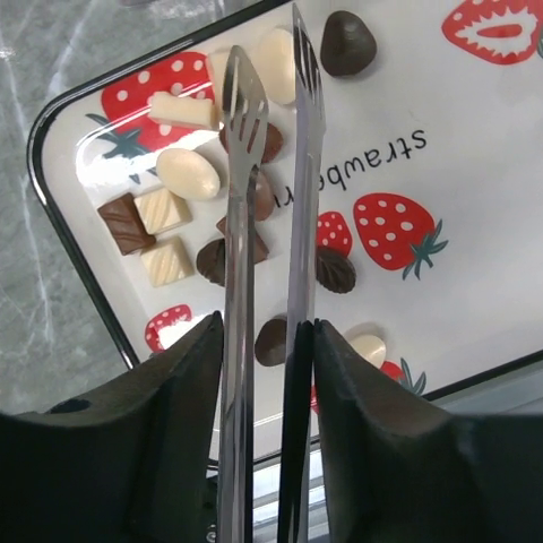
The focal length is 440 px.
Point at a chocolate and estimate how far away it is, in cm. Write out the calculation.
Position in the image: (188, 172)
Opposite edges: (158, 159), (219, 190)
Size in pixels = √((219 - 158)² + (190 - 159)²) = 68 px
Actual size ≈ 3.9 cm
Distance = focal length × actual size / size in pixels = 440 × 3.9 / 68 = 25.2 cm
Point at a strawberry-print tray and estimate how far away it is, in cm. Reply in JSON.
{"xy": [514, 284], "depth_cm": 29.1}
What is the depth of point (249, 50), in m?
0.25
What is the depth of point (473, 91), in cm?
26.5
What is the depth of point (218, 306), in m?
0.30
